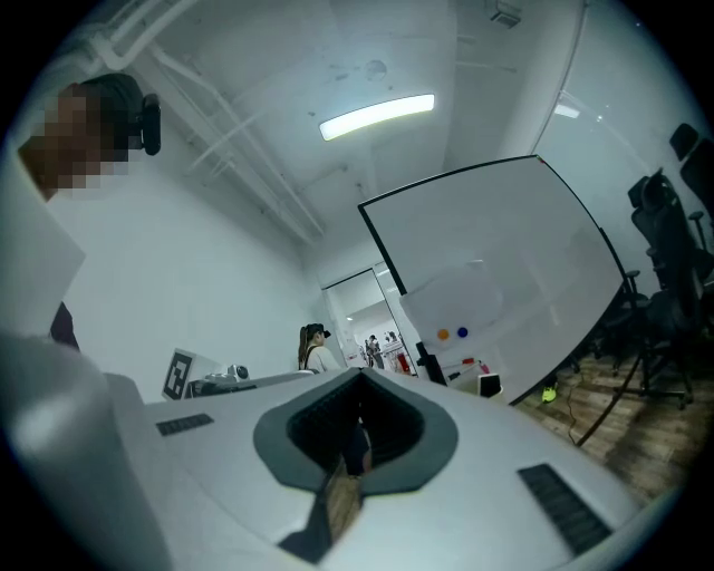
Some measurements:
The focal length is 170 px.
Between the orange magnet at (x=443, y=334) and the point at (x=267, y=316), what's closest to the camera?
orange magnet at (x=443, y=334)
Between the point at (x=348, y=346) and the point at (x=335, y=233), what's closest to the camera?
point at (x=348, y=346)
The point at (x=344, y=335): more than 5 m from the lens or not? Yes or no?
No.
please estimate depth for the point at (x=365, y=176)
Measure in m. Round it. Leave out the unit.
2.6
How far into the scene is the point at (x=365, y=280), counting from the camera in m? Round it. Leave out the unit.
3.0
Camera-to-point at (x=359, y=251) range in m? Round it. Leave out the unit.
3.1
